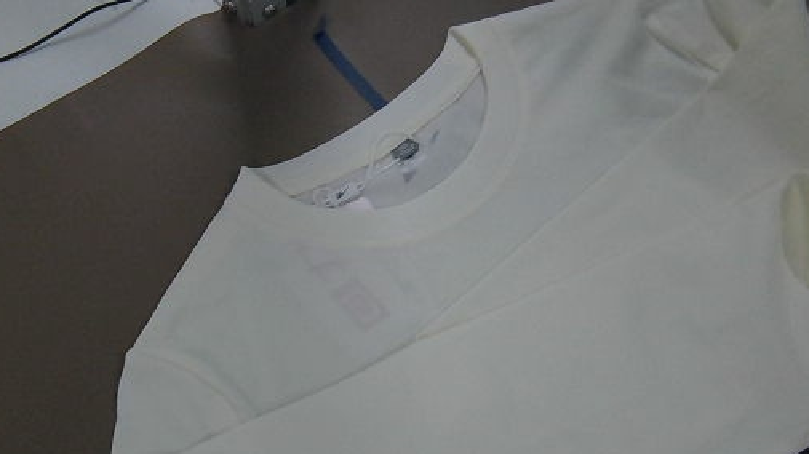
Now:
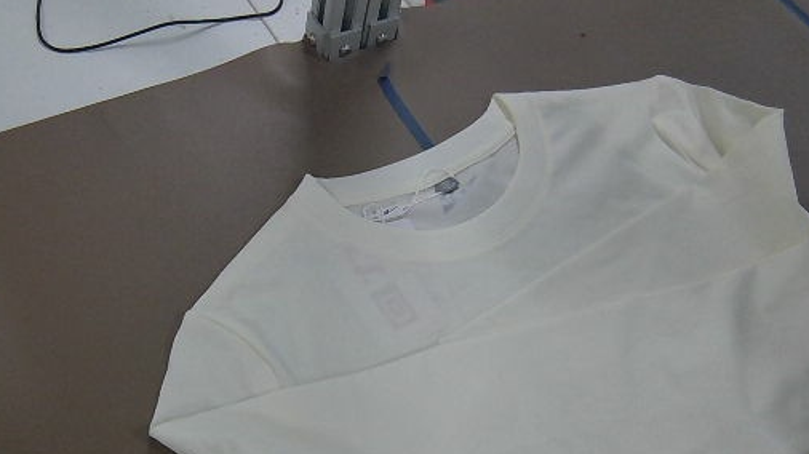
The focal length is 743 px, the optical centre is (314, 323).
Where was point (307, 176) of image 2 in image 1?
[244, 169]
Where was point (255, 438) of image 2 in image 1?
out of view
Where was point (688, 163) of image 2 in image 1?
[693, 66]
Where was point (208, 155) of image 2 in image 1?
[135, 163]
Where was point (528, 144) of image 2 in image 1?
[498, 80]
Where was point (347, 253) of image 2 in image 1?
[301, 250]
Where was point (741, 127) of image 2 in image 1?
[753, 11]
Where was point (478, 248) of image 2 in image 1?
[451, 217]
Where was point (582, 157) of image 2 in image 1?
[564, 83]
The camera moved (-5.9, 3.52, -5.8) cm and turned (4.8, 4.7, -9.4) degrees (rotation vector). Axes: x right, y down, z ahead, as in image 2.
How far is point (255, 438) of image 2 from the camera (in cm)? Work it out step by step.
Same point in image 1: out of view, so can't triangulate
Estimated depth ≈ 41.3 cm
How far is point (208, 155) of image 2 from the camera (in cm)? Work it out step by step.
Same point in image 1: (135, 163)
Lens distortion: small
Corrected for the turn = (135, 163) rotated by (-4.8, -4.7, 9.4) degrees = (97, 192)
Parallax in x = 97 − 208 = -111 px
Pixels from centre = 97 − 314 = -217 px
Depth = (focal length × move right − pixels from centre × move ahead) / parallax = (743 × (-5.9) − (-217) × (-5.8)) / (-111) = (-4383.7 − 1258.6) / (-111) = -5642.3 / (-111) = 50.8 cm
